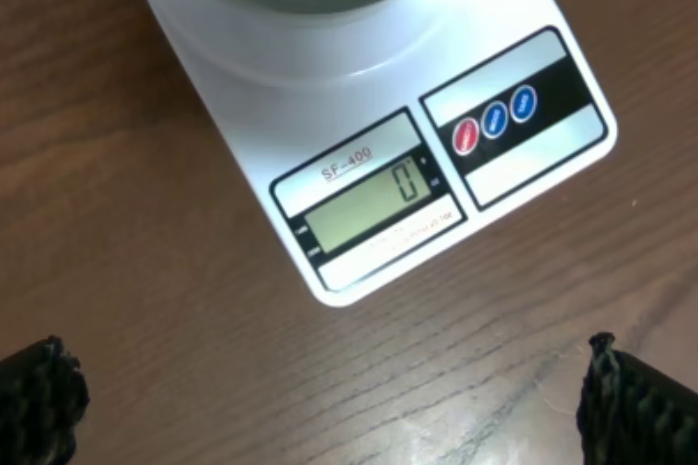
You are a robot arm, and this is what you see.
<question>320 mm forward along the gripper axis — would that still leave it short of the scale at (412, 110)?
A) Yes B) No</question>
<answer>B)</answer>
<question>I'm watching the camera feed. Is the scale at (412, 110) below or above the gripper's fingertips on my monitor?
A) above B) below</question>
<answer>A)</answer>
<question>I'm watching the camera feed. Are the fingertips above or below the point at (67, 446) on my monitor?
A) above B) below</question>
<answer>A)</answer>
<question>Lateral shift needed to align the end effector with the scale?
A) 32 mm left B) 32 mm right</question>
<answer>B)</answer>
